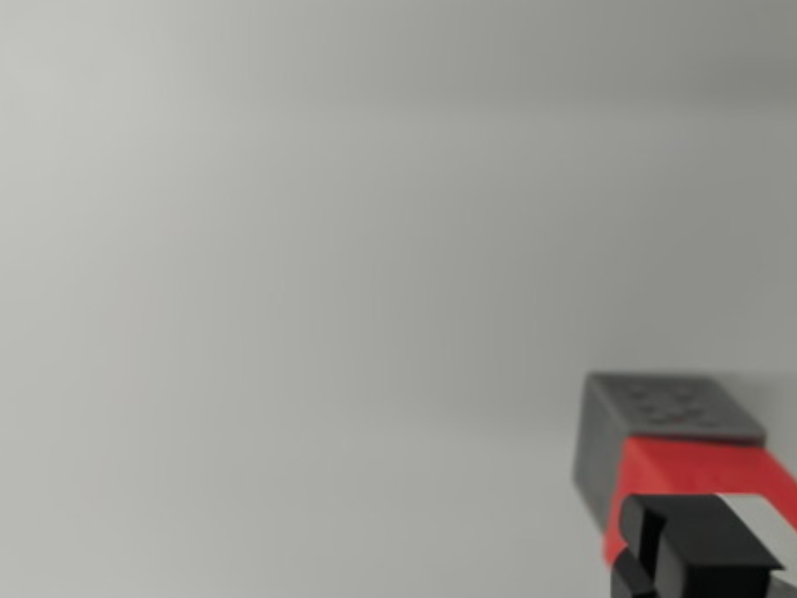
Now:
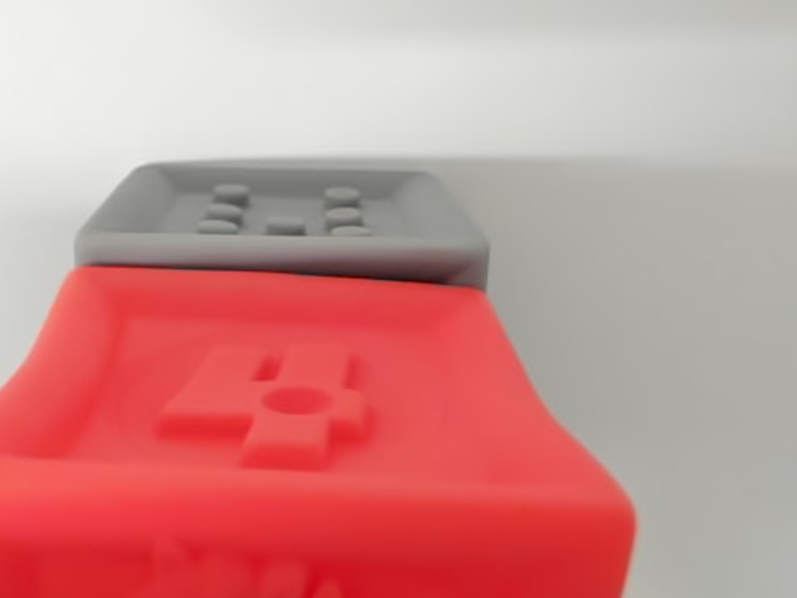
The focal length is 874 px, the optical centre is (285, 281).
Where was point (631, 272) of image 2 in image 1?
[796, 419]
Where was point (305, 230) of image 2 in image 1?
[687, 416]
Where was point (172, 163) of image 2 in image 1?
[602, 372]
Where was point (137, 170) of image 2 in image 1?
[591, 376]
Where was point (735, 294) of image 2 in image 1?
out of view
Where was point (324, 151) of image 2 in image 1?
[668, 368]
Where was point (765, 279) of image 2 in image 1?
out of view
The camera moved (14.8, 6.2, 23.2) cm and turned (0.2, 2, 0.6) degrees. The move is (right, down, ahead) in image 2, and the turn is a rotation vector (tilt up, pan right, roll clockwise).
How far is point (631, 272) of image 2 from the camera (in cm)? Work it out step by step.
Same point in image 1: (796, 419)
Lens distortion: small
Corrected for the turn = (796, 419) rotated by (-0.2, -2, -0.6) degrees = (758, 414)
Parallax in y = 414 - 272 = 142 px
Pixels from centre = 414 - 281 = 133 px
Depth = (focal length * move down - pixels from centre * move ahead) / parallax = (874 * 6.2 - 133 * 23.2) / 142 = (5418.8 - 3085.6) / 142 = 2333.2 / 142 = 16.4 cm
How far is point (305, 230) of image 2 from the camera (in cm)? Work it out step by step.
Same point in image 1: (687, 416)
Lens distortion: small
Corrected for the turn = (687, 416) rotated by (-0.2, -2, -0.6) degrees = (652, 413)
Parallax in x = 652 - 305 = 347 px
Pixels from centre = 652 - 285 = 367 px
Depth = (focal length * move right - pixels from centre * move ahead) / parallax = (874 * 14.8 - 367 * 23.2) / 347 = (12935.2 - 8514.4) / 347 = 4420.8 / 347 = 12.7 cm
